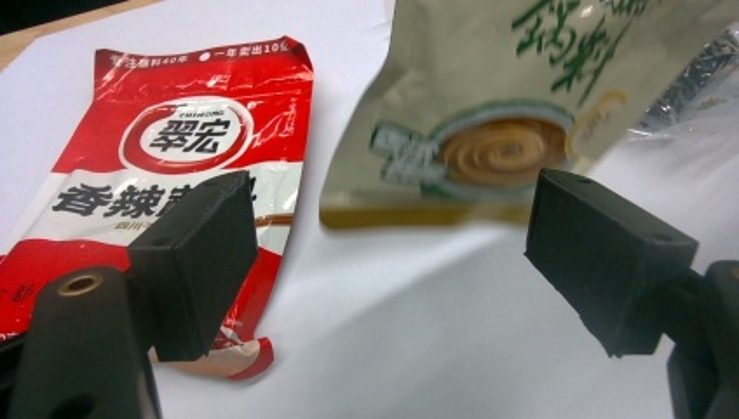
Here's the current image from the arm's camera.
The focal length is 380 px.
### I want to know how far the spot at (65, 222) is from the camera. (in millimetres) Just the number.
190

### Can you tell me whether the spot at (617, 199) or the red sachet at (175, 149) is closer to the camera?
spot at (617, 199)

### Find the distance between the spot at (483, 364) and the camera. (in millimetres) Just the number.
158

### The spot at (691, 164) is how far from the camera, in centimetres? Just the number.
22.0

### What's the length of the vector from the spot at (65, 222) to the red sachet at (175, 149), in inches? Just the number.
2.7

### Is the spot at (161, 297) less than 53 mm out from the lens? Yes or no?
No.

